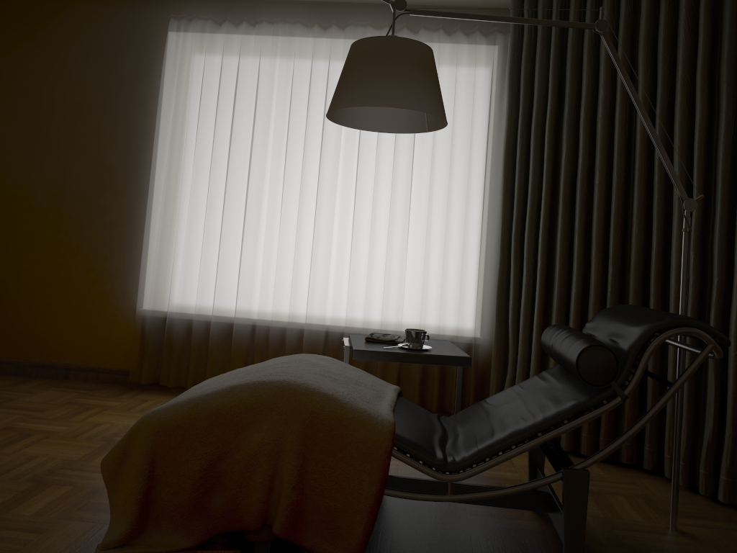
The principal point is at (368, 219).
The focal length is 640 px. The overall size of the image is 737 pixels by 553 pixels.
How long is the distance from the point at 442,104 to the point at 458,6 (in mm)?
1868

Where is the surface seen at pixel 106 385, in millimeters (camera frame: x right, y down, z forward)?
(-1606, 1018, 3892)

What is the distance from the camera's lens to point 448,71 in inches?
150

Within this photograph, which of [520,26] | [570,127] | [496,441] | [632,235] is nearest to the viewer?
[496,441]

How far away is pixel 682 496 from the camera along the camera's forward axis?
2666 mm

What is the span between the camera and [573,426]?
6.06 ft

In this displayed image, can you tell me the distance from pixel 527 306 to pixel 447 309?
0.50 m

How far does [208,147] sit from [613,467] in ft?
9.29

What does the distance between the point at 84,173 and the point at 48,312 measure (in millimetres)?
899

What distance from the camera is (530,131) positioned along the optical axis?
3.55 meters

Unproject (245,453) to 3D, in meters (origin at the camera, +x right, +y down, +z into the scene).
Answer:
(-0.37, 0.70, 1.89)

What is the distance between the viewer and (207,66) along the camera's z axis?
3928 millimetres

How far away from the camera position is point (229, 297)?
12.6 ft

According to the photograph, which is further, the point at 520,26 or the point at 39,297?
the point at 39,297

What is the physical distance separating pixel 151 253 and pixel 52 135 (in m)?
1.04

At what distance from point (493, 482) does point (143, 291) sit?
2344 mm

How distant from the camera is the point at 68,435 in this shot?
2.87 metres

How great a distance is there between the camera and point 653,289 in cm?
296

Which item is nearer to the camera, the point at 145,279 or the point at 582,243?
the point at 582,243

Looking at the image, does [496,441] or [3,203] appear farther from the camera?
[3,203]

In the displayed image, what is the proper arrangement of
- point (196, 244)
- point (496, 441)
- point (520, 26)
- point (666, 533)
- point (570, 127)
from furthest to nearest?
point (196, 244) > point (520, 26) > point (570, 127) > point (666, 533) > point (496, 441)

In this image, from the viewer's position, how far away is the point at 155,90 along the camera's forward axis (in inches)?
159

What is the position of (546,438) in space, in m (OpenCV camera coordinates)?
(0.52, 0.64, 1.85)
